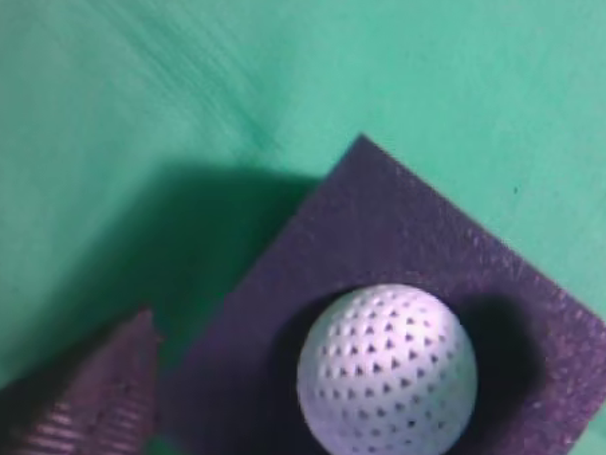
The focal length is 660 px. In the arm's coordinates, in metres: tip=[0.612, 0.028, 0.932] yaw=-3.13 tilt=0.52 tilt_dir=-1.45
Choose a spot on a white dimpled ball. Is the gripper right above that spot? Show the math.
White dimpled ball: pixel (385, 379)
Spot straight below the gripper: (397, 284)
Error right in the picture ~ -0.003 m
Error up in the picture ~ -0.018 m
Picture right, in the arm's axes = (cos(yaw), sin(yaw)) = (cos(-3.13), sin(-3.13)) = (-1.000, -0.012)
Picture up, in the arm's axes = (-sin(yaw), cos(yaw)) = (0.012, -1.000)
Move = error right * picture right + error up * picture up = -0.003 * (-1.000, -0.012) + (-0.018) * (0.012, -1.000) = (0.003, 0.018) m
Goal = tip + move = (0.612, 0.028) + (0.003, 0.018) = (0.615, 0.046) m
Distance to move = sqrt(0.003**2 + 0.018**2) = 0.018 m
Lined up (within 0.02 m)? 0.018 < 0.02, so yes
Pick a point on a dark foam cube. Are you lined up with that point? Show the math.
Dark foam cube: pixel (530, 293)
Spot straight below the gripper: (397, 284)
Error right in the picture ~ 0.031 m
Error up in the picture ~ -0.002 m
Picture right, in the arm's axes = (cos(yaw), sin(yaw)) = (cos(-3.13), sin(-3.13)) = (-1.000, -0.012)
Picture up, in the arm's axes = (-sin(yaw), cos(yaw)) = (0.012, -1.000)
Move = error right * picture right + error up * picture up = 0.031 * (-1.000, -0.012) + (-0.002) * (0.012, -1.000) = (-0.031, 0.002) m
Goal = tip + move = (0.612, 0.028) + (-0.031, 0.002) = (0.581, 0.030) m
Distance to move = sqrt((-0.031)**2 + 0.002**2) = 0.031 m
Lined up (within 0.02 m)? 0.031 >= 0.02, so no
